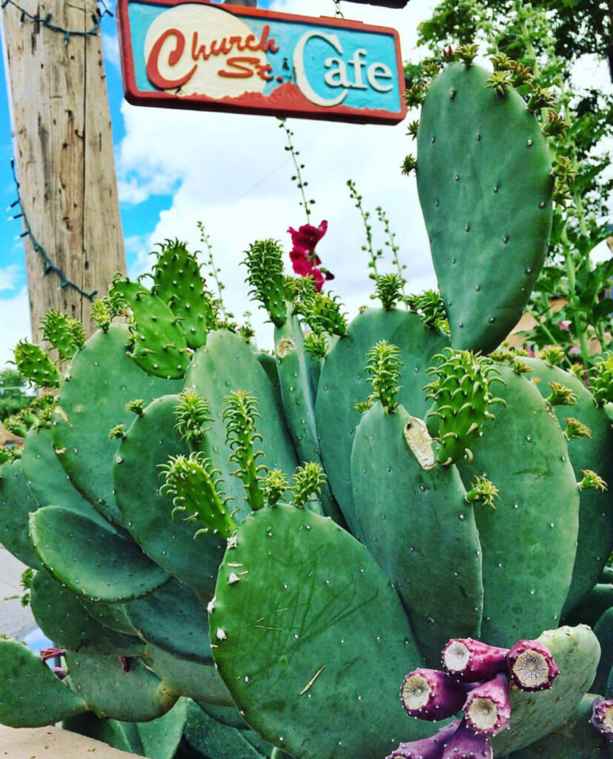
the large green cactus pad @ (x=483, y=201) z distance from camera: 1.3 m.
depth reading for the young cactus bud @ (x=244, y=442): 1.1 m.
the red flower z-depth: 1.9 m.
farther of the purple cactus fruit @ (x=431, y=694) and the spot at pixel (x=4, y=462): The spot at pixel (x=4, y=462).
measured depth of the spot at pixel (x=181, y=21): 2.5 m.
